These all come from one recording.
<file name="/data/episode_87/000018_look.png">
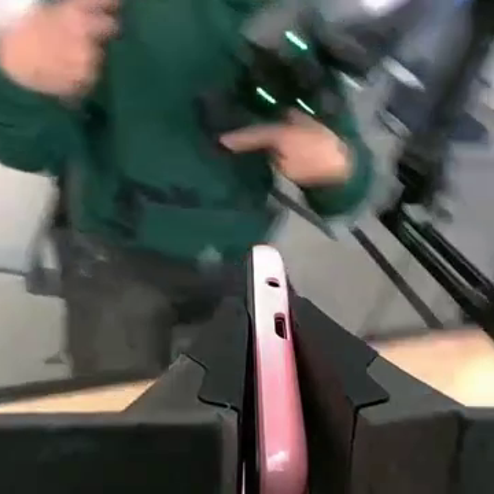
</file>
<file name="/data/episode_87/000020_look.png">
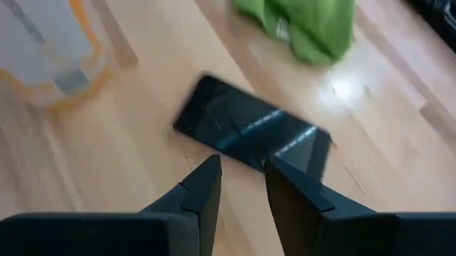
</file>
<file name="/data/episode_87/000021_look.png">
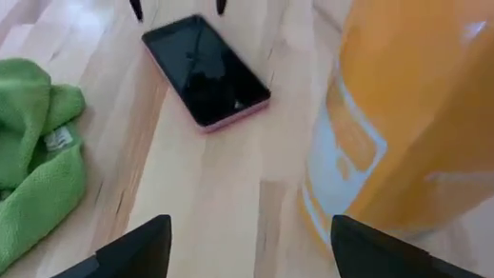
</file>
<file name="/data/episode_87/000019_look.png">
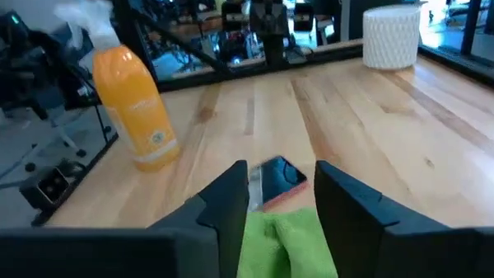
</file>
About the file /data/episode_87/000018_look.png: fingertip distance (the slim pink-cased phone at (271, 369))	3 centimeters
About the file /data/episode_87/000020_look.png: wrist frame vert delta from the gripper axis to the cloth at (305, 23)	up: 7 centimeters
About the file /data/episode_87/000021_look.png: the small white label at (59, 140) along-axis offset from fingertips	16 centimeters
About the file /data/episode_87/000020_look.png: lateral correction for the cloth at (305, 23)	right: 8 centimeters
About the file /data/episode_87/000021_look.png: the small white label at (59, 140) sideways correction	left: 15 centimeters
